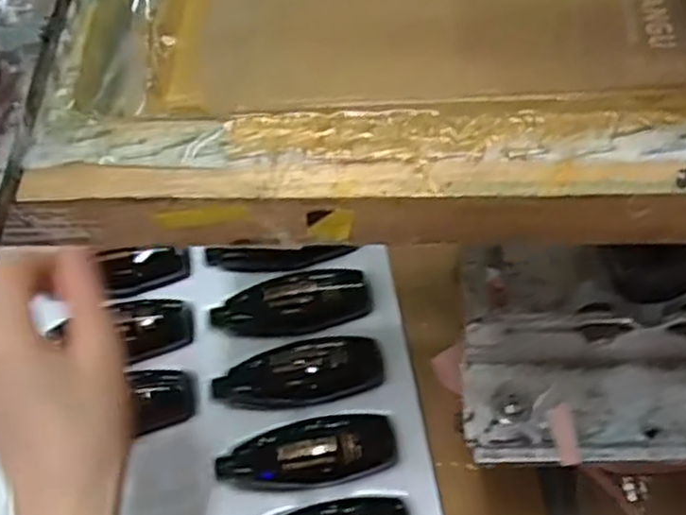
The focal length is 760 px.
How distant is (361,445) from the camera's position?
0.42m

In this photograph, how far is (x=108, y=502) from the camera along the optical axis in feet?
1.00

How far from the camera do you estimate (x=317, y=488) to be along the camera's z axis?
43.0 cm

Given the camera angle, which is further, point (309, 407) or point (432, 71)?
point (309, 407)

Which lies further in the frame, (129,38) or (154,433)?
(154,433)

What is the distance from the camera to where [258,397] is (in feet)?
1.53

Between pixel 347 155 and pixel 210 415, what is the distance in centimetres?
31.5

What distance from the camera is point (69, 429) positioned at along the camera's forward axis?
299 millimetres

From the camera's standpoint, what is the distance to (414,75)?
226 millimetres

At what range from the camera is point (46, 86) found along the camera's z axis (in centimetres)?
20.2

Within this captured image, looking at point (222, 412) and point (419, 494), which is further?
point (222, 412)

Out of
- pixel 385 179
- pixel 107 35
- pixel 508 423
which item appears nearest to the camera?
pixel 385 179

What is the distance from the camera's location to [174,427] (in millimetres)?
457

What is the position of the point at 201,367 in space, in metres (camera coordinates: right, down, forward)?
(-0.088, 0.069, 0.472)

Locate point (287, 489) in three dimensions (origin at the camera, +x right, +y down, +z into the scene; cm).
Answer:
(-3.2, 13.4, 43.2)

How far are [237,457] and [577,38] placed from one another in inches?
12.20

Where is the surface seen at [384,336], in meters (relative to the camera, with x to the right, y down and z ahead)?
(0.026, 0.050, 0.476)

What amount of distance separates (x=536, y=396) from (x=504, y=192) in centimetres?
15.5

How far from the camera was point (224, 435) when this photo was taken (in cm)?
45.6

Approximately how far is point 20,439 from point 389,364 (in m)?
0.23

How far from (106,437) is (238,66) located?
0.539ft

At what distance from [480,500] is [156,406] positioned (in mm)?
202

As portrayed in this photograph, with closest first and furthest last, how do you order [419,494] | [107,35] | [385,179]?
[385,179], [107,35], [419,494]
